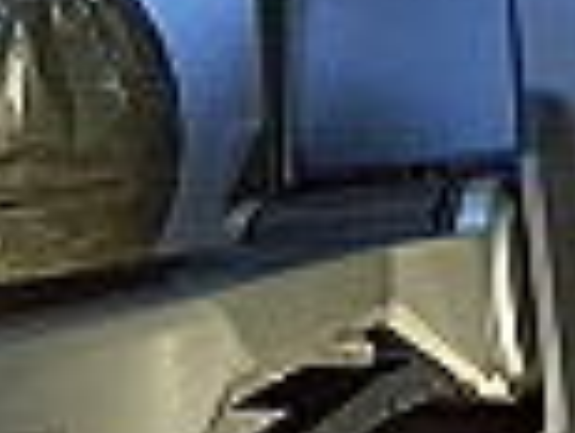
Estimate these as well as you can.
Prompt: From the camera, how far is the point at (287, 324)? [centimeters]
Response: about 21.4 centimeters

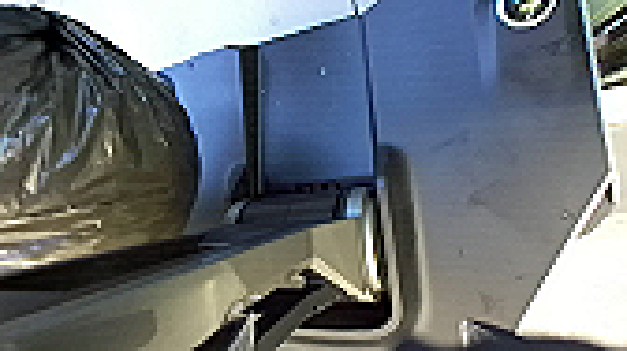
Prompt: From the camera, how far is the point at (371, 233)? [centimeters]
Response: about 36.9 centimeters

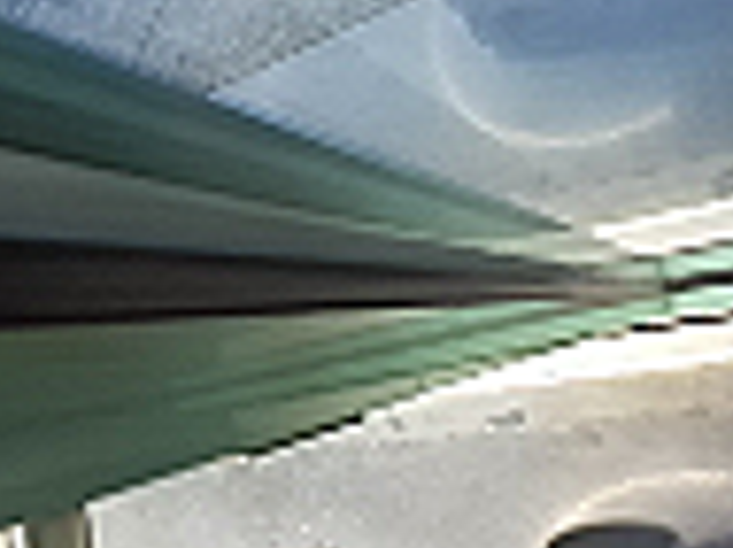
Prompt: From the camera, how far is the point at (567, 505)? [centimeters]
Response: about 110.7 centimeters

